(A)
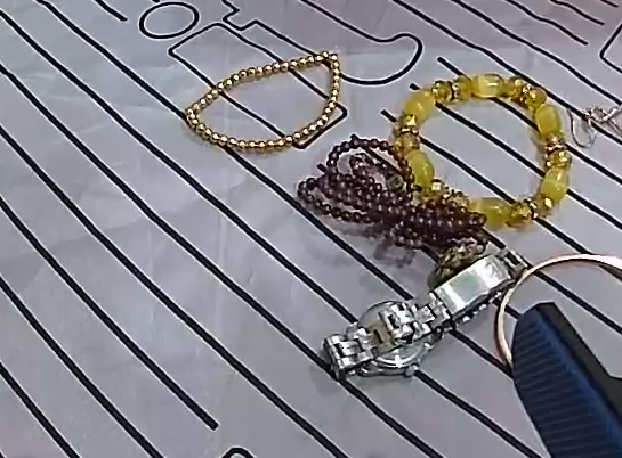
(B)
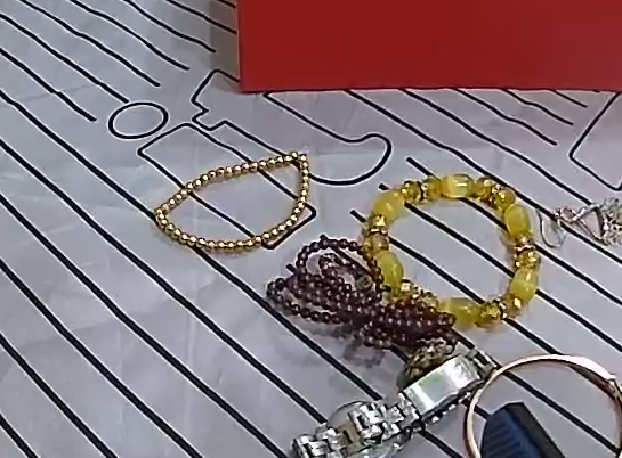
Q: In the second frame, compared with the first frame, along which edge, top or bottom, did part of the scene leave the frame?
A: bottom
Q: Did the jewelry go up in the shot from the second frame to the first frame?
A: yes
